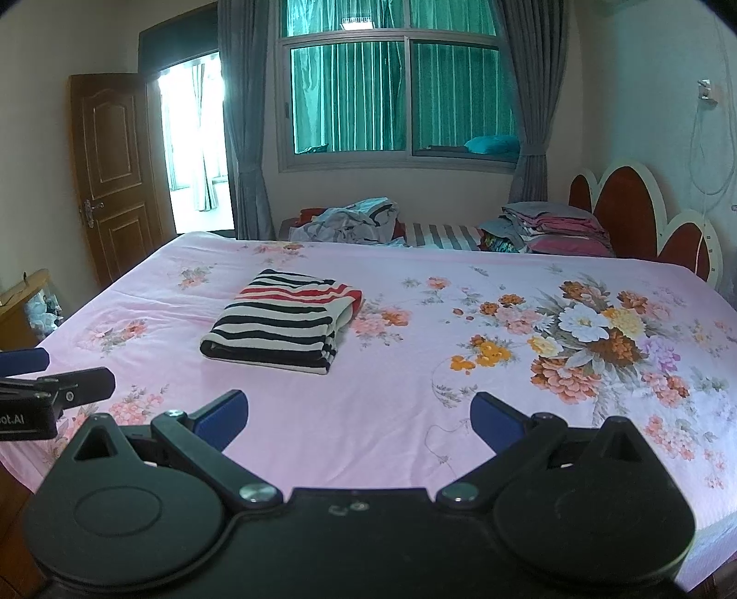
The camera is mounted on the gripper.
Estimate the camera's range to the surface at (250, 224). Use m.
Answer:
2.21 metres
Could you tell me how far apart the surface at (178, 311) and the surface at (505, 308) really are in m?
Answer:
0.68 metres
The surface at (237, 148) is how far from the camera in m?
Answer:
1.96 metres
Range to the surface at (82, 289) in m?
Answer:
1.73 metres
